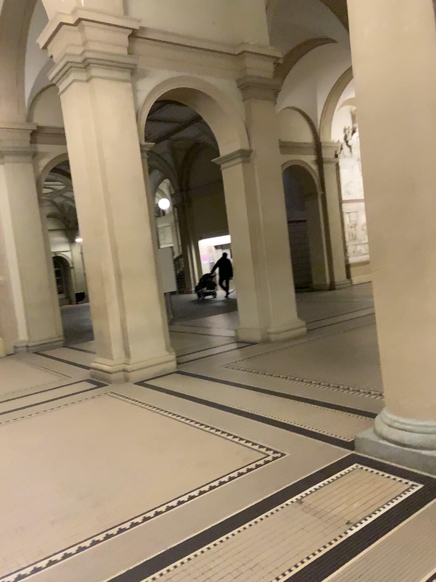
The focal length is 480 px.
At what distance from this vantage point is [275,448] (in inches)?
141

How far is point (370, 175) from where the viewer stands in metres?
3.11

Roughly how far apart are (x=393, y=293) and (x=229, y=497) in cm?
163

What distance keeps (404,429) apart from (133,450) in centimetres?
206

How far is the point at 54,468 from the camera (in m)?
3.69

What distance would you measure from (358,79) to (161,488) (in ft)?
9.61

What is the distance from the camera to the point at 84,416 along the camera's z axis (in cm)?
491

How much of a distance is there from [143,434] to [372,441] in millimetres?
1948

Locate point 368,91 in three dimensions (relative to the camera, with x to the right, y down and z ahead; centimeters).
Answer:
(96, -122, 306)

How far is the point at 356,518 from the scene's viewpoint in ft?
8.28

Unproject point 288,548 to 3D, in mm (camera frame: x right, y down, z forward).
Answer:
(347, 1276, 2348)

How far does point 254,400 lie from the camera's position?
4766 mm

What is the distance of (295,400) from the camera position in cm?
463

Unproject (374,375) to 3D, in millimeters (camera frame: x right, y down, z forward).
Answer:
(1606, 920, 4926)

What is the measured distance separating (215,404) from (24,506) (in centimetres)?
207

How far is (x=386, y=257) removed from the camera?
3.08m

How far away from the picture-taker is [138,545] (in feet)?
8.38

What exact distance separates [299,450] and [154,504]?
3.68 feet
